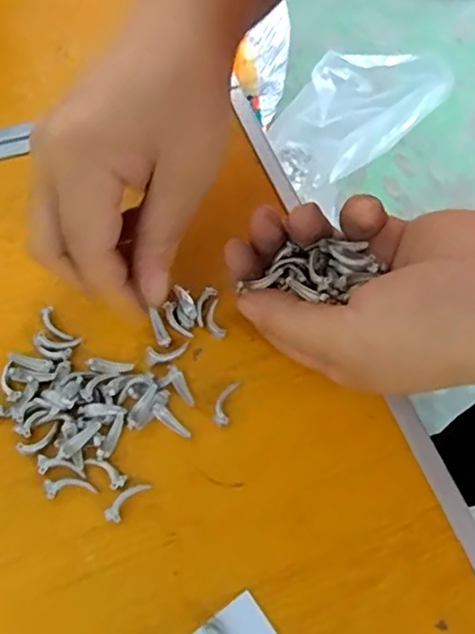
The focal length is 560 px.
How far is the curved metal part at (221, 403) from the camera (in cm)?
24.5
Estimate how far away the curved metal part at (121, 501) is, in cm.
22.6
